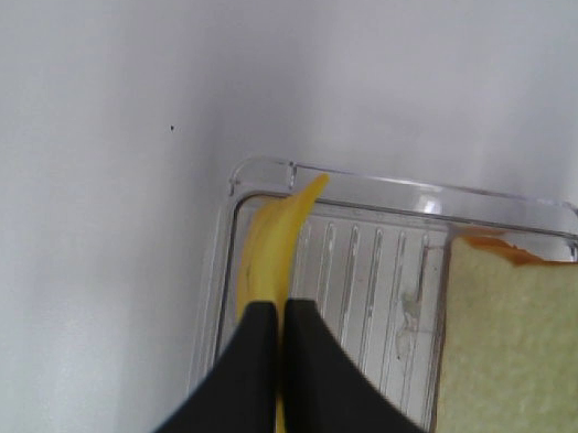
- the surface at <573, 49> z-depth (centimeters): 26.1
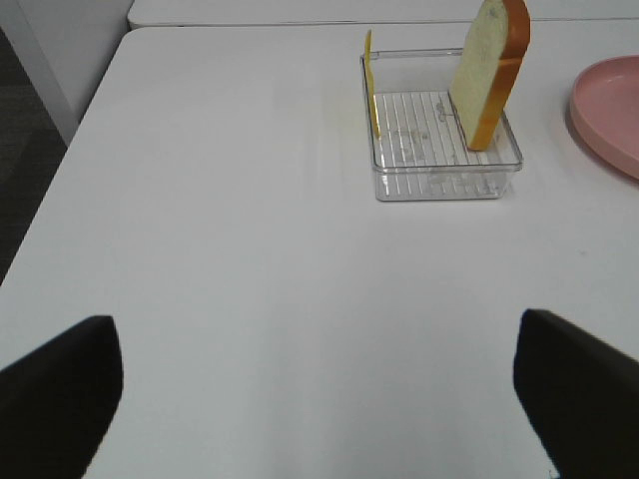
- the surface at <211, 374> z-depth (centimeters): 36.7
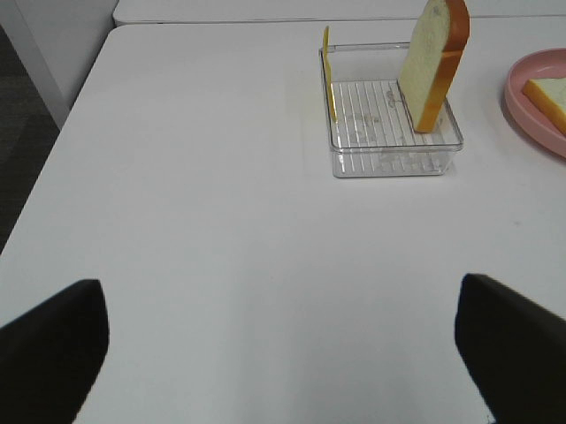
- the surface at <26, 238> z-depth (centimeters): 43.2
